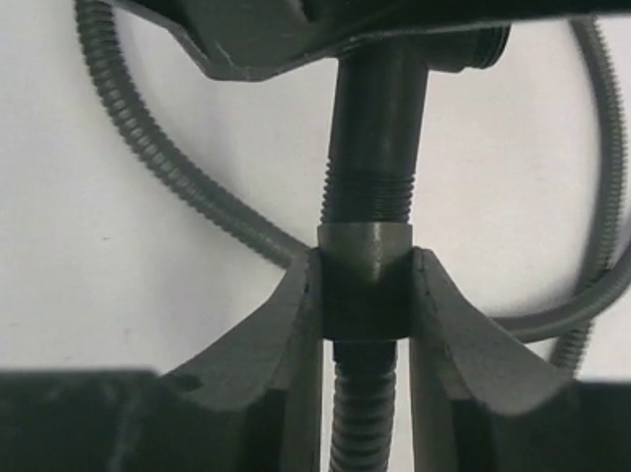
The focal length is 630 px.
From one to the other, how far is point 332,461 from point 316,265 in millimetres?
48

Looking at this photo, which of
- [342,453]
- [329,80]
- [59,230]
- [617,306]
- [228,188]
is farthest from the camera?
[617,306]

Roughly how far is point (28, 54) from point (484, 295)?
0.223 m

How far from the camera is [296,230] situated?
0.883 feet

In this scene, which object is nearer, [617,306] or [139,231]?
[139,231]

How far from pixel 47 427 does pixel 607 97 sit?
1.263 ft

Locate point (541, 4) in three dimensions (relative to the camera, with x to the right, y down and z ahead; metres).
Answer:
(0.029, -0.029, 0.076)

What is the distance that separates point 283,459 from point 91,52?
0.198 meters

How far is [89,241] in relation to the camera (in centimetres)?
23.5

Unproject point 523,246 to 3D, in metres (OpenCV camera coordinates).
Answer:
(0.109, 0.006, 0.324)

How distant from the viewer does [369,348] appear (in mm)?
139

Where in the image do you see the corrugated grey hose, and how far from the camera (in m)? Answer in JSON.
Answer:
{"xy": [363, 442], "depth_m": 0.145}

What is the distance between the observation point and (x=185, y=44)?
0.113m

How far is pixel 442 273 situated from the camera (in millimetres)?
124

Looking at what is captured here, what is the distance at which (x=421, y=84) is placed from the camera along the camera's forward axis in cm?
14.0

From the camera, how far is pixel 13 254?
22.4 centimetres

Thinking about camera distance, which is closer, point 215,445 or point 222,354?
point 215,445

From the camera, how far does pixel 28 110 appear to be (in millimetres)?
231
